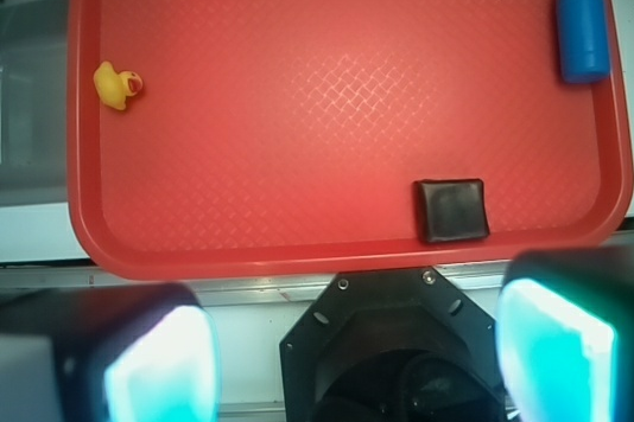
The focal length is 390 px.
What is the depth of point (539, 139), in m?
0.292
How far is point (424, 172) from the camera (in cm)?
29.1
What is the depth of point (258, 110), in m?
0.292
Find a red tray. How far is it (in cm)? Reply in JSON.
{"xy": [338, 43], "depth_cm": 29.7}
